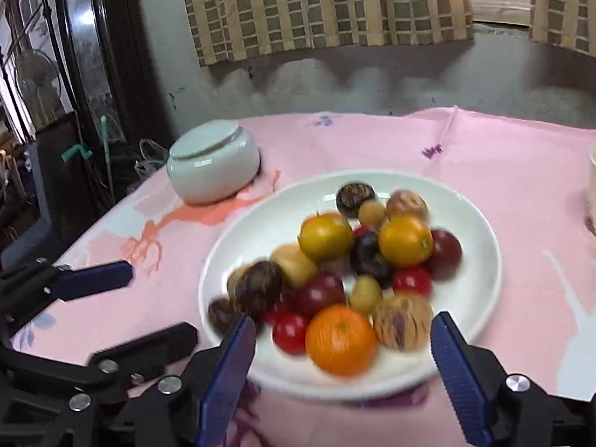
Does the orange @ (341, 343) measure wider than 10 centimeters?
1) No
2) Yes
1) No
If someone dragged the red tomato @ (290, 328) to the white plate @ (272, 224), would that drag bring the object closer to the camera or farther from it?
1) farther
2) closer
1) farther
To reach where the white plate @ (272, 224) sits, must the orange @ (341, 343) move closer to the camera or farther from the camera?
1) closer
2) farther
2) farther
